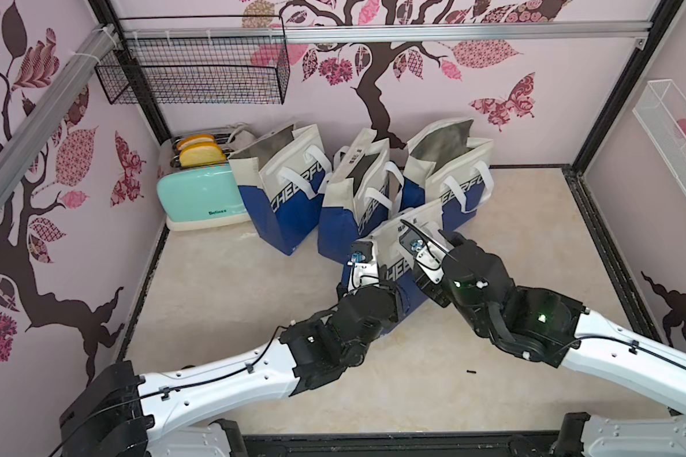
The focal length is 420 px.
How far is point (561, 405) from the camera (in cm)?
82.2
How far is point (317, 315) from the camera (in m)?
0.604
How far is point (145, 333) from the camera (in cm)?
92.5
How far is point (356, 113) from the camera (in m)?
1.146
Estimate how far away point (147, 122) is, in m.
1.089
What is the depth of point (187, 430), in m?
0.571
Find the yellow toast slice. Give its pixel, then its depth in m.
(197, 154), 0.997 m
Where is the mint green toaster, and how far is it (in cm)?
(189, 197), 99.7 cm
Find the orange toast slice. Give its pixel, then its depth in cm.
(189, 139), 102.6 cm
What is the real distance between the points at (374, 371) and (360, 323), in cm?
37.2
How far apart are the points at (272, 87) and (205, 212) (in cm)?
39.2
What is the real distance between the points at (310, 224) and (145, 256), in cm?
45.8
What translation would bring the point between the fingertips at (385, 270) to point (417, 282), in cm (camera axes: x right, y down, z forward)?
4.2, 0.0, -12.5
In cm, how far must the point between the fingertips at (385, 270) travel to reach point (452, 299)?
19.9
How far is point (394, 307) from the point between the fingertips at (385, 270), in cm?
19.9
